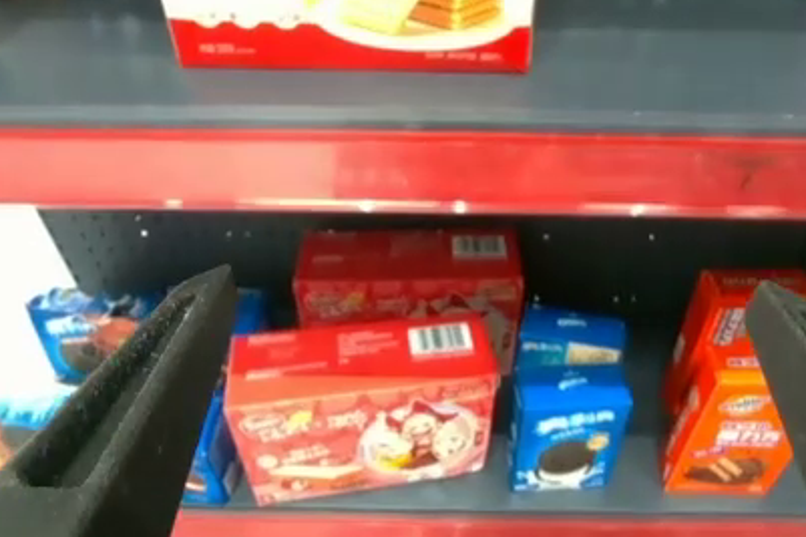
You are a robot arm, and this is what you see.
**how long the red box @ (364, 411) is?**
Approximately 22.8 cm.

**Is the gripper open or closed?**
The gripper is open.

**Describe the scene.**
A dark shelf with red edging holds packaged snacks, including red boxes in the middle, blue packages beside them and orange-red boxes on the right. Part of another red and white box is visible on the shelf above. Two black gripper fingers reach in from the left and right edges.

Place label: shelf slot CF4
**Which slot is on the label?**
Slot CF4

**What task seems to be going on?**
The gripper seems to be reaching toward a shelf of packaged snacks, perhaps to pick one up or arrange them.

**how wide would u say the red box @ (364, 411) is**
Looks like 16.1 cm.

